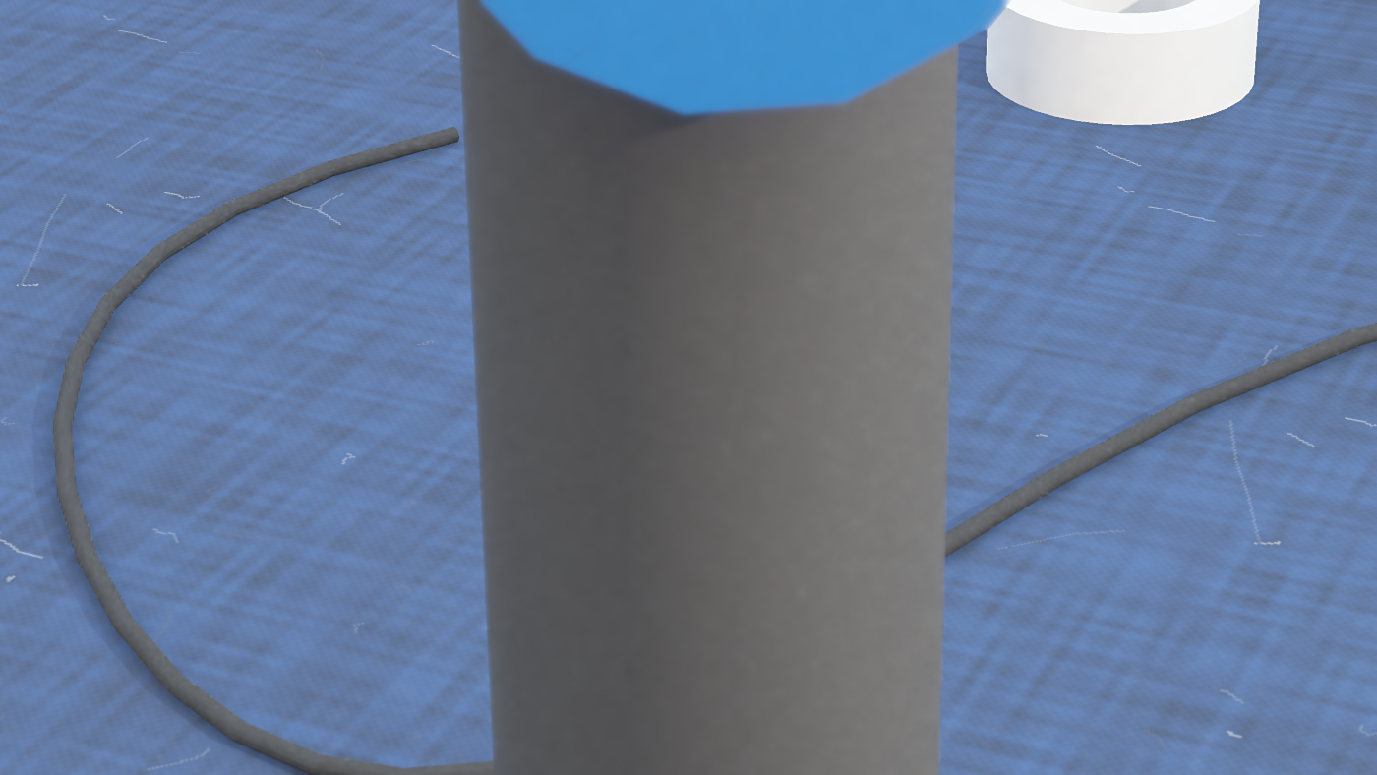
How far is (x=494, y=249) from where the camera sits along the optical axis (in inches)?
11.16

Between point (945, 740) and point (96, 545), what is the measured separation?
0.138 meters

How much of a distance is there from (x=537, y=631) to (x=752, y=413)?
3.3 cm

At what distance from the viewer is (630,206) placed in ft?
0.889

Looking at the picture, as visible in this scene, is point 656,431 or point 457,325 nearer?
point 656,431

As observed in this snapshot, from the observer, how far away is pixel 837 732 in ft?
0.971

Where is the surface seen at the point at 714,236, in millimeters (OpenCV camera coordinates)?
(2, -12, 271)

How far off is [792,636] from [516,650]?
0.088ft

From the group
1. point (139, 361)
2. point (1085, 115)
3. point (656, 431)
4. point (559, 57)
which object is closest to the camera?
point (559, 57)

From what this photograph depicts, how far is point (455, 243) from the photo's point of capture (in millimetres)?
609

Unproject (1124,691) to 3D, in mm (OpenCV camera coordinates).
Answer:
(62, 43, 472)

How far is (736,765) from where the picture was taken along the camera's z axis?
0.966 feet

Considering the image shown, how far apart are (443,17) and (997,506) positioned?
9.54 inches

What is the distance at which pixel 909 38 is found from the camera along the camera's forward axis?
0.836 ft

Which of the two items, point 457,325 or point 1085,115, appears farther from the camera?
point 1085,115

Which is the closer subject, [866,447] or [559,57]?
[559,57]

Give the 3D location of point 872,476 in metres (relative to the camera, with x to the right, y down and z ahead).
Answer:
(0.016, 0.008, 0.286)

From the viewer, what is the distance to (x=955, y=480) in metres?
0.527

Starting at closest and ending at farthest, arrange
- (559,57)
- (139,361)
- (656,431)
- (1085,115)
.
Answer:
(559,57), (656,431), (139,361), (1085,115)

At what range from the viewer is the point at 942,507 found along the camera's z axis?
29.8 centimetres

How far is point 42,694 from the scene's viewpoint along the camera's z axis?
1.558ft

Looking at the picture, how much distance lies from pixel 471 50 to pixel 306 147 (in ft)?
1.231

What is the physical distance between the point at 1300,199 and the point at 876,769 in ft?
1.124
